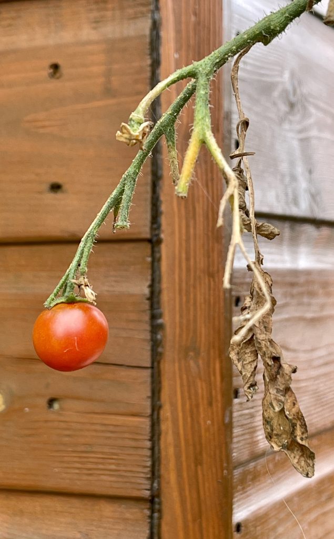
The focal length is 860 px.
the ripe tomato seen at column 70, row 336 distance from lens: 0.297 meters
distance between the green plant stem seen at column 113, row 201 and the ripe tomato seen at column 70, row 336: 0.053 meters
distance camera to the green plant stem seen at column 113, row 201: 0.275 meters
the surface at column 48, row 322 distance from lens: 0.301 meters
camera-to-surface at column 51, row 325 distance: 0.299 meters
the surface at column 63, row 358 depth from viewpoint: 0.301 meters
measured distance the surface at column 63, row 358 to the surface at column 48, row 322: 0.014 meters
